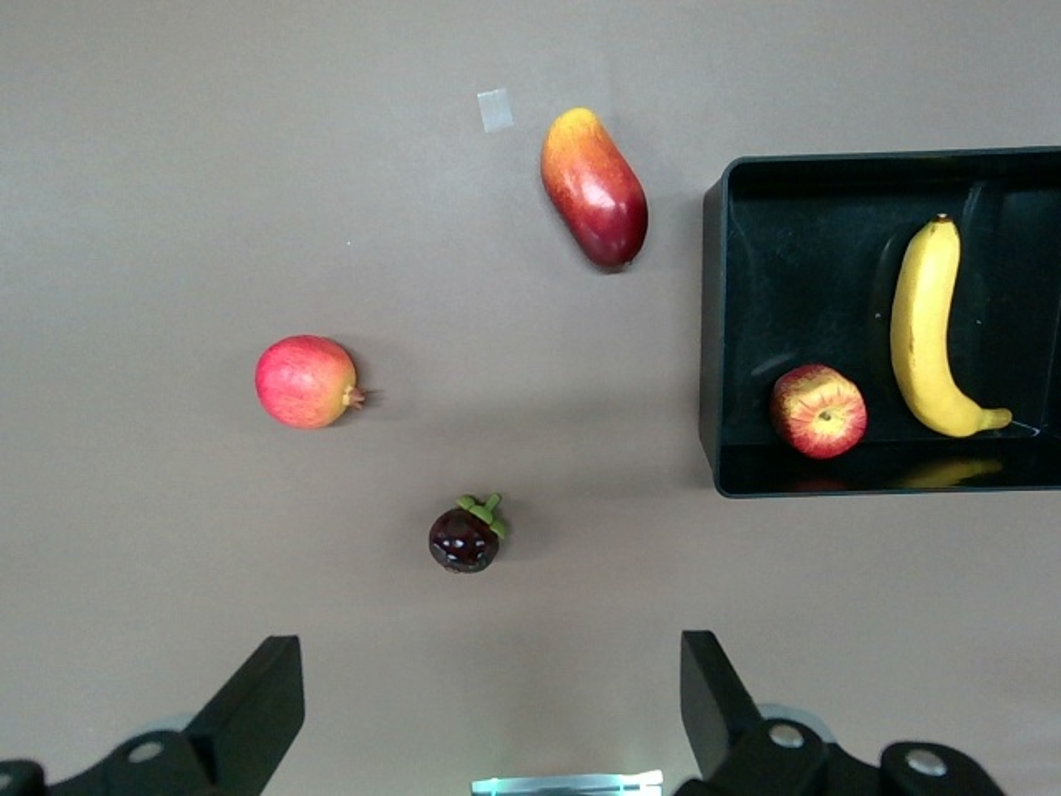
Find the distance between the banana near x=925, y=332 and the camera. I need it in m. No need to be exact. Number only.
0.51
Say which is nearer to the lens: the oblong red-yellow mango near x=594, y=188 or the box near x=746, y=317.
oblong red-yellow mango
Am I right that the small dark purple mangosteen near x=466, y=536 is wider than 0.035 meters?
Yes.
Checking: how far is the apple near x=818, y=412 from my camera right now in m? No need to be exact. Number only.
0.50
How far back from the lens is the round red pomegranate-like fruit near x=307, y=382 in m? No need to be exact. Number only.
0.50
